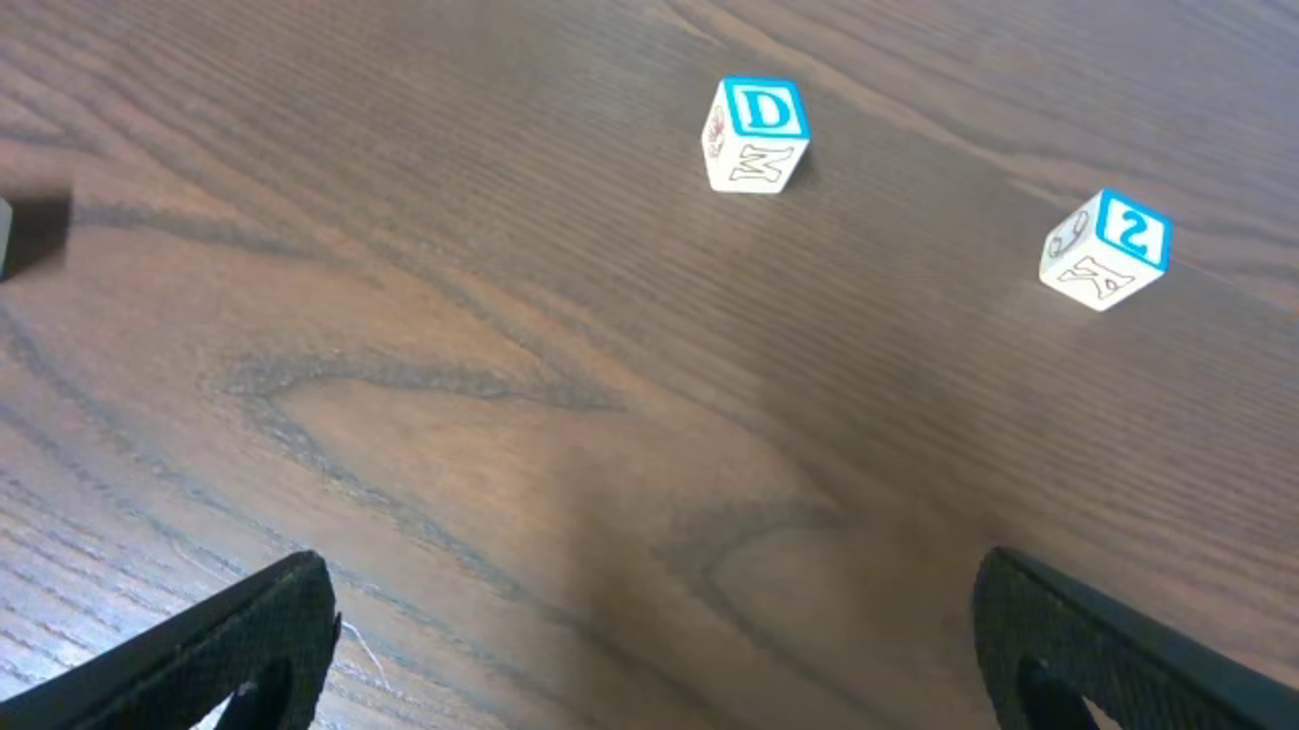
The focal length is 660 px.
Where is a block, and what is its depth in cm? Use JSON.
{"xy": [756, 138], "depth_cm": 23.4}
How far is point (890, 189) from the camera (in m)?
0.275
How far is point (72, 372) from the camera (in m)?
0.187
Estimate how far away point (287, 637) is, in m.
0.086
